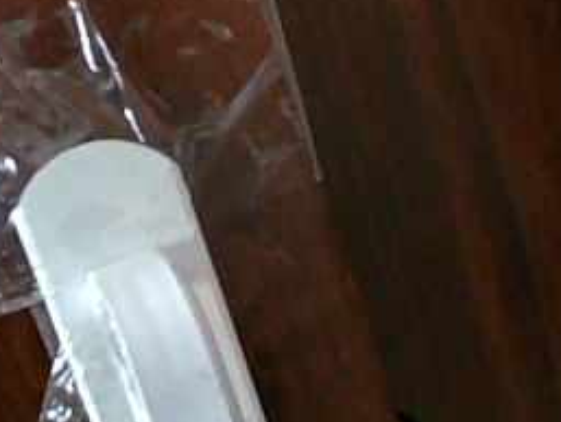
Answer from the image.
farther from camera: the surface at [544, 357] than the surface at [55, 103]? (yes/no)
yes
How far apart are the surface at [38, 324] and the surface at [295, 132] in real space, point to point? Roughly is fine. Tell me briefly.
roughly 6 centimetres
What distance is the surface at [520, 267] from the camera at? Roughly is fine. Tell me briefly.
25 centimetres.
